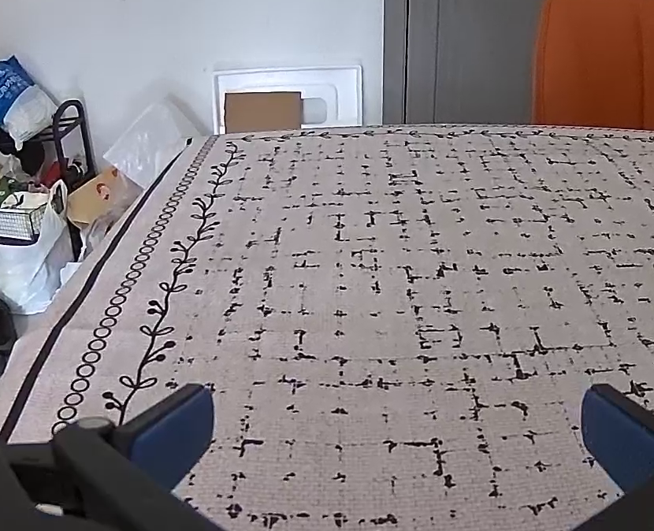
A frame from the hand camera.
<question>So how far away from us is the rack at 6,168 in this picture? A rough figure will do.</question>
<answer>About 1.8 m</answer>
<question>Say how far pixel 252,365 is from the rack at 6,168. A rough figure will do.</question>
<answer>About 1.9 m</answer>
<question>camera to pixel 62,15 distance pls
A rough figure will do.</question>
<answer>About 1.7 m</answer>
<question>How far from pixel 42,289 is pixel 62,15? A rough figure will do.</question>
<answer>About 0.9 m</answer>
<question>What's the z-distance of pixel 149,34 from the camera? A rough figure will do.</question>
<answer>About 1.7 m</answer>
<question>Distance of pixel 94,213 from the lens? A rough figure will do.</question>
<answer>About 1.7 m</answer>
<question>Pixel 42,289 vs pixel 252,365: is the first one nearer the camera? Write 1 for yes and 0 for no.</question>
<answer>0</answer>
